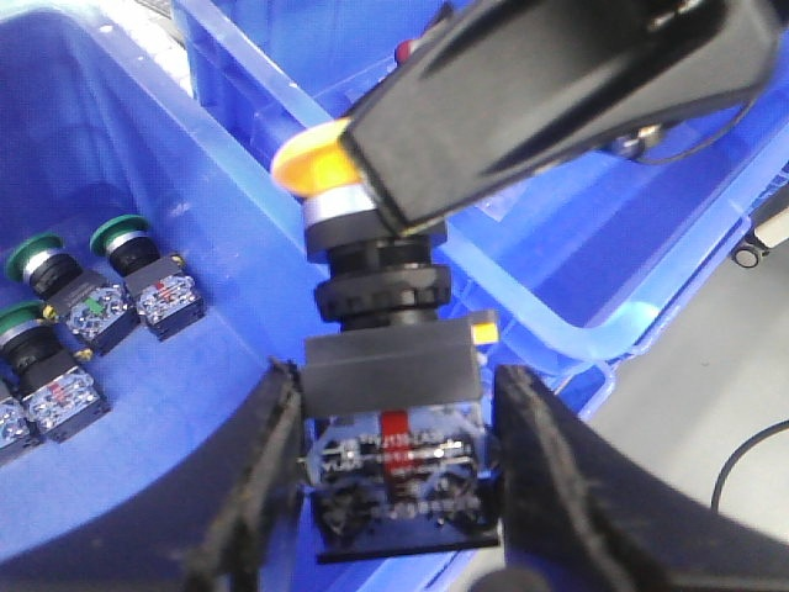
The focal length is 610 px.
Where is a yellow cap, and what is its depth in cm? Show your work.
Location: (311, 165)
Endpoints: (305, 130), (324, 192)
Apparent size = sqrt((324 - 305)^2 + (192 - 130)^2) = 65 px
True size: about 1.3 cm
Distance = focal length * true size / apparent size = 610 * 1.3 / 65 = 12.2 cm
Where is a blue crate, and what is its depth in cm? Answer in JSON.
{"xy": [587, 255], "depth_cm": 50.3}
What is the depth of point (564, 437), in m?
0.09
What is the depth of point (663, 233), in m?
0.53
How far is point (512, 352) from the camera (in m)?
0.29
